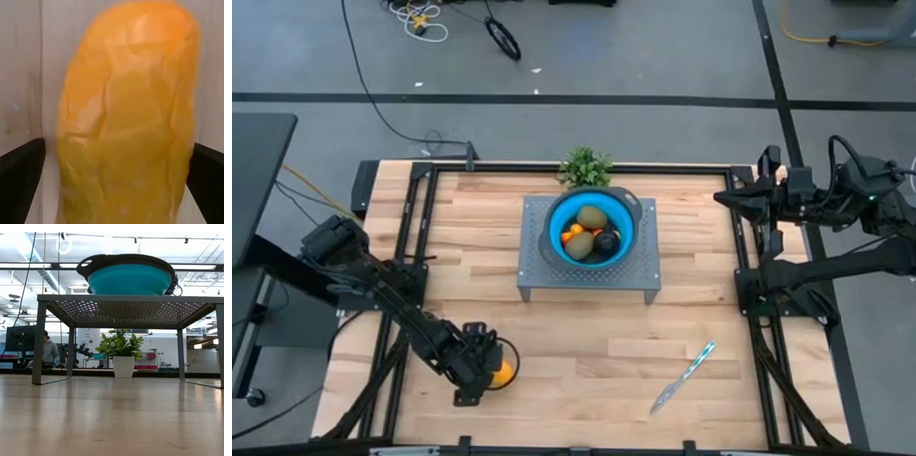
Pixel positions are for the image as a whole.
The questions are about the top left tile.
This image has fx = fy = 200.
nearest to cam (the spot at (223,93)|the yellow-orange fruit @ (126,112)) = the yellow-orange fruit @ (126,112)
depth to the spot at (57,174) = 0.114 meters
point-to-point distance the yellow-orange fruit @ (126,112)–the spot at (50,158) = 0.059 meters
